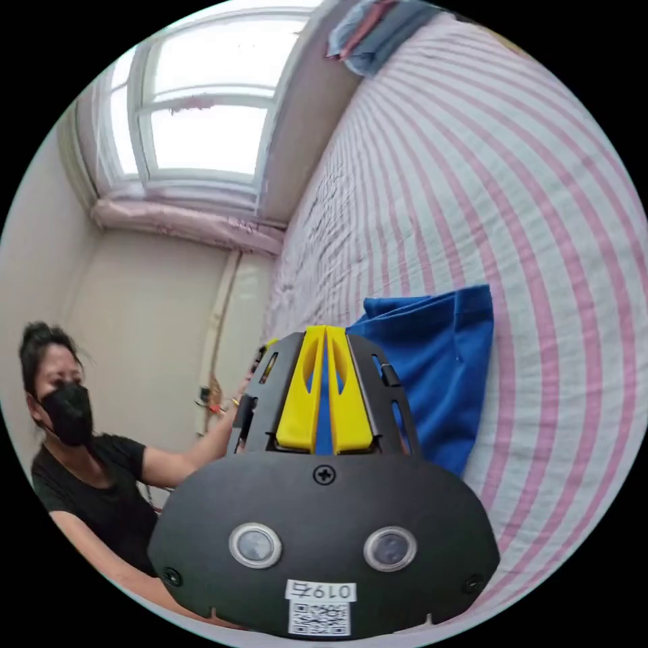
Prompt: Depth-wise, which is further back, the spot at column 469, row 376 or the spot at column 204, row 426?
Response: The spot at column 204, row 426

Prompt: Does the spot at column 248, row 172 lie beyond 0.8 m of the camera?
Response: Yes

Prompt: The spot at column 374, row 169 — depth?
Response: 0.296 m

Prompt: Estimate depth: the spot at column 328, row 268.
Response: 0.472 m

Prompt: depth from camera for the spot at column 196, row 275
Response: 1.552 m

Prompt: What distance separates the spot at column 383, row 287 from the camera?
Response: 0.251 m

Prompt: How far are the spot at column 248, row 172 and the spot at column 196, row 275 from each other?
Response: 1.093 m

